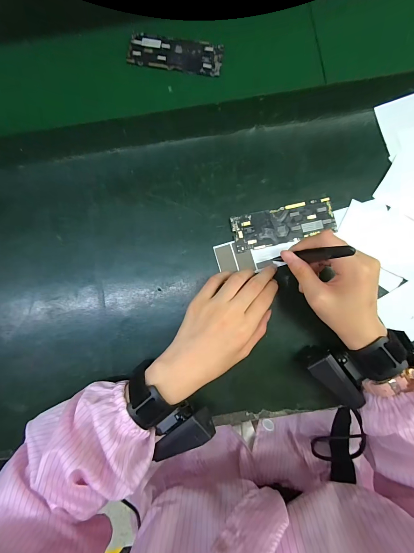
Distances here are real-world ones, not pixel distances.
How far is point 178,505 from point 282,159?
1.271 ft

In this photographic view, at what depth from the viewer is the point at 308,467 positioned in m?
0.36

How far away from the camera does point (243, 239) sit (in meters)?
0.32

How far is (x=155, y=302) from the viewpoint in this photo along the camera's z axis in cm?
32.2

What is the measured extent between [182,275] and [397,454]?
0.30 metres

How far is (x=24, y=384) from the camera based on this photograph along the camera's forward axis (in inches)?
13.03

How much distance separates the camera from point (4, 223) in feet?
1.09

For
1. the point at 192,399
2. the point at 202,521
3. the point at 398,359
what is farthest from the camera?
the point at 192,399

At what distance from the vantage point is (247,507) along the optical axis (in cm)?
22.3

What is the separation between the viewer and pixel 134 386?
0.27 m

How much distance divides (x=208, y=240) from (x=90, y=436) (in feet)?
0.80

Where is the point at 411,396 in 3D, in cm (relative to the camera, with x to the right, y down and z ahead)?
(19.4, 11.4, 24.9)

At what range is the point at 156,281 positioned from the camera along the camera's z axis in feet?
1.06

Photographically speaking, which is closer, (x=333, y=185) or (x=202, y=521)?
(x=202, y=521)

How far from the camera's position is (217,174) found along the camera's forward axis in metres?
0.33

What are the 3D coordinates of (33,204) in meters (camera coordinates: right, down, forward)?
(-0.221, -0.092, 0.333)

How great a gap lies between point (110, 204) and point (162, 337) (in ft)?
0.59

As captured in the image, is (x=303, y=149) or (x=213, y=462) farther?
(x=213, y=462)

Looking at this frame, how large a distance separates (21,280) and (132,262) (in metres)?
0.14

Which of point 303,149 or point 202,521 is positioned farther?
point 303,149

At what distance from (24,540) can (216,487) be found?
17.2 centimetres

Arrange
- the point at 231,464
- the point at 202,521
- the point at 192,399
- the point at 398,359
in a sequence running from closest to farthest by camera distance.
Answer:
the point at 202,521 < the point at 398,359 < the point at 192,399 < the point at 231,464

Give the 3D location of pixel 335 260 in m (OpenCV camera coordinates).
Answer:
(0.118, -0.015, 0.241)
